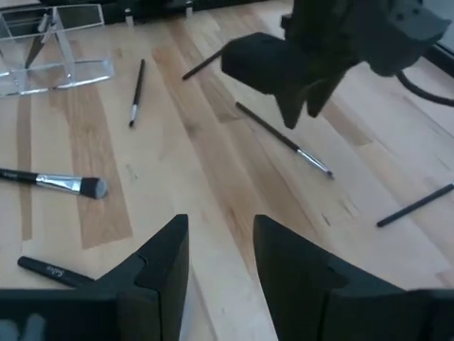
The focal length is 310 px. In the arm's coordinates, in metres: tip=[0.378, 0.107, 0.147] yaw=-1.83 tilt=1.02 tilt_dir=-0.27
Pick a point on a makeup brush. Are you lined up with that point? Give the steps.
Makeup brush: pixel (84, 186)
Spot straight below the gripper: (201, 324)
Offset right in the picture ≈ -0.116 m
Offset up in the picture ≈ 0.124 m
Picture right, in the arm's axes = (cos(yaw), sin(yaw)) = (cos(-1.83), sin(-1.83)) = (-0.256, -0.967)
Picture up, in the arm's axes = (-sin(yaw), cos(yaw)) = (0.967, -0.256)
Move = offset right × picture right + offset up × picture up = -0.116 × (-0.256, -0.967) + 0.124 × (0.967, -0.256) = (0.150, 0.080) m
Target = tip + move = (0.378, 0.107) + (0.150, 0.080) = (0.528, 0.187) m
Length of the move = √(0.150² + 0.080²) = 0.170 m
Lined up (within 0.02 m)? 0.170 ≥ 0.02, so no
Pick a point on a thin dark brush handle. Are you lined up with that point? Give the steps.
Thin dark brush handle: pixel (446, 189)
Spot straight below the gripper: (201, 324)
Offset right in the picture ≈ 0.258 m
Offset up in the picture ≈ 0.128 m
Picture right, in the arm's axes = (cos(yaw), sin(yaw)) = (cos(-1.83), sin(-1.83)) = (-0.256, -0.967)
Picture up, in the arm's axes = (-sin(yaw), cos(yaw)) = (0.967, -0.256)
Move = offset right × picture right + offset up × picture up = 0.258 × (-0.256, -0.967) + 0.128 × (0.967, -0.256) = (0.058, -0.282) m
Target = tip + move = (0.378, 0.107) + (0.058, -0.282) = (0.436, -0.175) m
Length of the move = √(0.058² + (-0.282)²) = 0.288 m
Lined up (within 0.02 m)? 0.288 ≥ 0.02, so no
